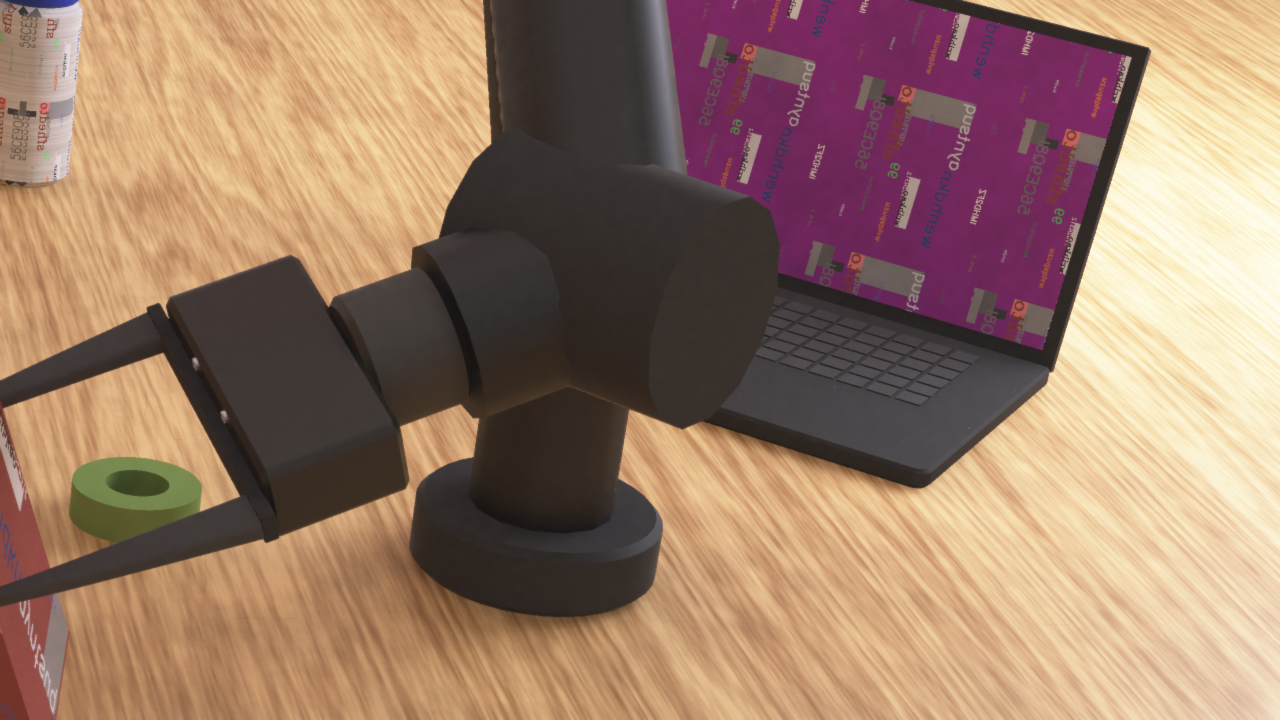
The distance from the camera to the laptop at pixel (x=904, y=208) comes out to 1.94 m.
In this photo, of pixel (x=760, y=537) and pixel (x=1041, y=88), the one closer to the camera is pixel (x=760, y=537).
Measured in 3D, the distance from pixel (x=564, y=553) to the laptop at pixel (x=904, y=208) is 0.55 m.
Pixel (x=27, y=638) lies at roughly 1.16 m from the camera.
